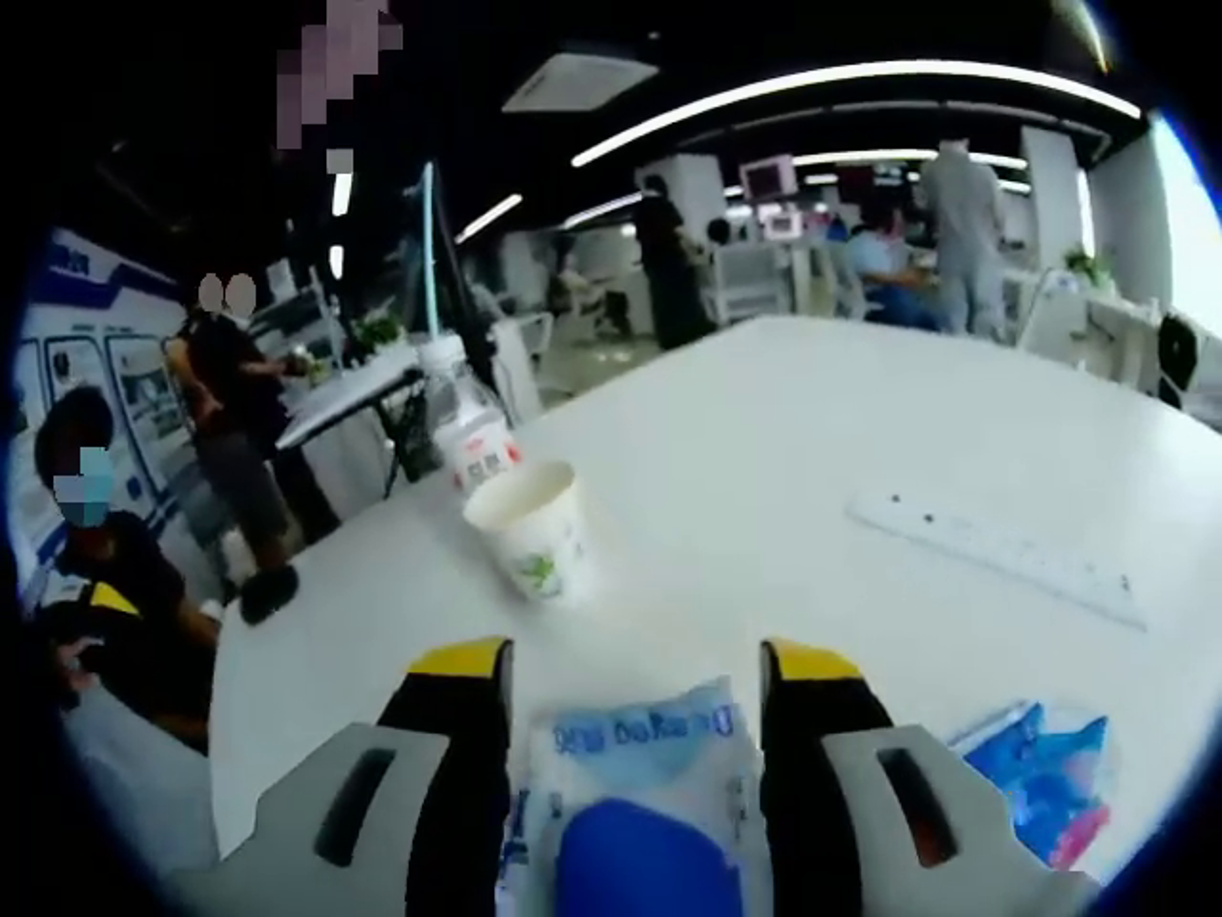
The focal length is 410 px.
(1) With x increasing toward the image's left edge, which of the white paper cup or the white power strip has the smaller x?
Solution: The white power strip
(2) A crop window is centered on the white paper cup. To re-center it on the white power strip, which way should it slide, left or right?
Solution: Right
